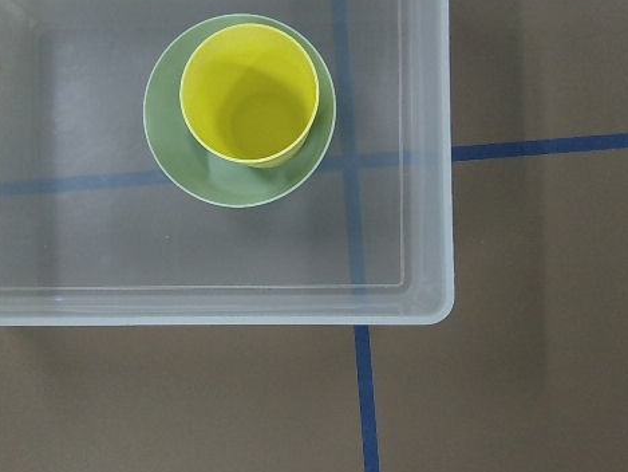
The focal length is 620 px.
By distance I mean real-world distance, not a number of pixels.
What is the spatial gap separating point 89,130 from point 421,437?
1.048 ft

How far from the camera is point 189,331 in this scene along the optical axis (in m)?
0.44

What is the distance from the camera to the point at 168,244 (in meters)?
0.44

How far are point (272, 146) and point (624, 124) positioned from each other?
0.24 m

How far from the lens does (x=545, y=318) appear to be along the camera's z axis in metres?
0.43

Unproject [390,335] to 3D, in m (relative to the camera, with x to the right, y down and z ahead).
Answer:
(0.053, 0.069, 0.429)

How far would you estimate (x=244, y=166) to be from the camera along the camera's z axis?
1.305 feet

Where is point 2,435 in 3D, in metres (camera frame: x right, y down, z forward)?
(-0.221, 0.141, 0.437)

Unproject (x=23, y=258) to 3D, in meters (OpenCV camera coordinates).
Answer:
(-0.209, 0.016, 0.447)

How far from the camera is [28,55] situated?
18.03 inches

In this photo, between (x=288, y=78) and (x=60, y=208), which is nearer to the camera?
(x=288, y=78)

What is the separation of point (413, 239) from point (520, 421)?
0.14 meters

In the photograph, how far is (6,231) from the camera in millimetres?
449

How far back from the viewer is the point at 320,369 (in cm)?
42.9

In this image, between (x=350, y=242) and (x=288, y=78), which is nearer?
(x=288, y=78)

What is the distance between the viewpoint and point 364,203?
0.44 m

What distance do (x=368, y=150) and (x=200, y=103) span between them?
123 millimetres

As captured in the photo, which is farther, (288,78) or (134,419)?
(134,419)

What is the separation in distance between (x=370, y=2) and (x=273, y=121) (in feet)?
0.37

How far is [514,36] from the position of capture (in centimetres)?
44.4

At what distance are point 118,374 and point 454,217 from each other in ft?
0.85
